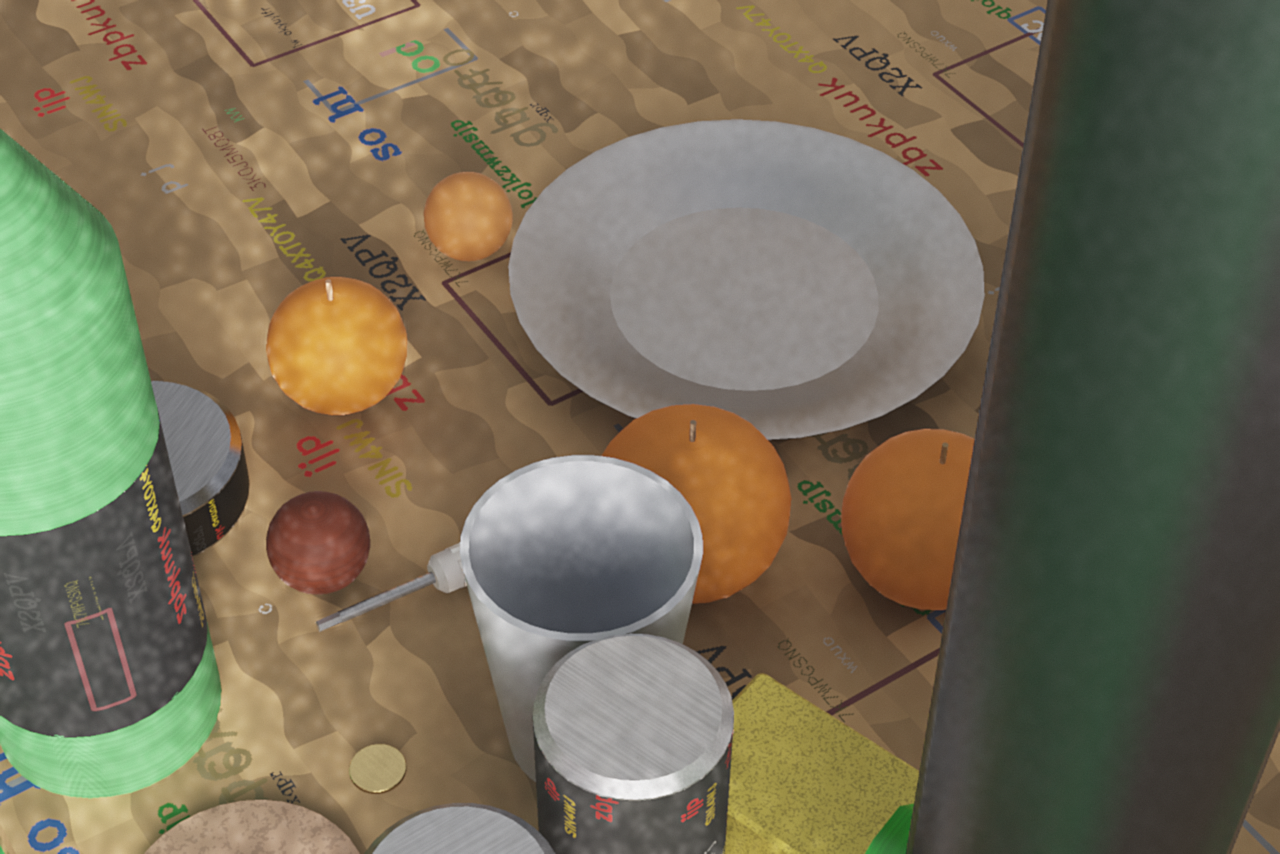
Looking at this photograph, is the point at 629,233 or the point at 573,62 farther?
the point at 573,62

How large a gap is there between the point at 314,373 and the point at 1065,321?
589 mm

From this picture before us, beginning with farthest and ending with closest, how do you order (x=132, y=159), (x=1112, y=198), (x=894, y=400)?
(x=132, y=159) > (x=894, y=400) > (x=1112, y=198)

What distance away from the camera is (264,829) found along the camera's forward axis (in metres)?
0.777

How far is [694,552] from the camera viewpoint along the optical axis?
0.728m

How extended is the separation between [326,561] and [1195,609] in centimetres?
51.1

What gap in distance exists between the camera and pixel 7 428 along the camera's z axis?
0.644 meters

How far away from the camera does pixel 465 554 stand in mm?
727

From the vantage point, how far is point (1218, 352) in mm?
328

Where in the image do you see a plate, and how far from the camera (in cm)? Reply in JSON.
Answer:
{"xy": [747, 276], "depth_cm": 99.2}

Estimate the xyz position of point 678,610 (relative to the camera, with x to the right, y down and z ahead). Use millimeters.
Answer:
(13, 64, 718)

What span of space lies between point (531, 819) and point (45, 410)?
25.4 centimetres

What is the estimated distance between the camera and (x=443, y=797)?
792mm

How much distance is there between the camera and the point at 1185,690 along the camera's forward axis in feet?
1.299

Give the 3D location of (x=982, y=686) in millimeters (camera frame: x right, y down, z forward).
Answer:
(71, 54, 428)

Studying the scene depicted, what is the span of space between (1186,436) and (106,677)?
19.54 inches

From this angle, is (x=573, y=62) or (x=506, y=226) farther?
(x=573, y=62)

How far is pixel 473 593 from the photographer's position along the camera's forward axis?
718 millimetres

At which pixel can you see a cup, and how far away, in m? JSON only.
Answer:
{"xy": [573, 571], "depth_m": 0.793}
